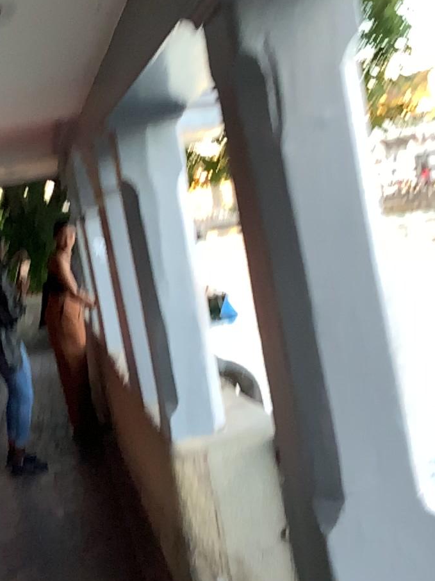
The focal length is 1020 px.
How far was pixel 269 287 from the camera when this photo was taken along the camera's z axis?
70.2 inches

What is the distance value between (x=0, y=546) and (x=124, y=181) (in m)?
2.20

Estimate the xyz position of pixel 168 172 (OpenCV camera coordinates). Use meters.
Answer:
(-0.17, -0.40, 3.44)

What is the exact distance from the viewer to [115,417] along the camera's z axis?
4565 mm

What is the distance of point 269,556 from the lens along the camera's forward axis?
3.60 meters

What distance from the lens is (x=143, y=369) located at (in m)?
4.24

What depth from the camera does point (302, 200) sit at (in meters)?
1.74

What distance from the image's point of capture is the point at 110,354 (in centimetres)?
446

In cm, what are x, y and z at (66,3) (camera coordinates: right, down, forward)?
(-37, -71, 251)

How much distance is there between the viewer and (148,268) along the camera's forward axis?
357 centimetres

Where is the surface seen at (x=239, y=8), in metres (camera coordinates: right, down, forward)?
(0.04, -0.48, 1.76)

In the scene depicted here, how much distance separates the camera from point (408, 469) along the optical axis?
1776mm

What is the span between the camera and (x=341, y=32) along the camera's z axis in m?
1.74
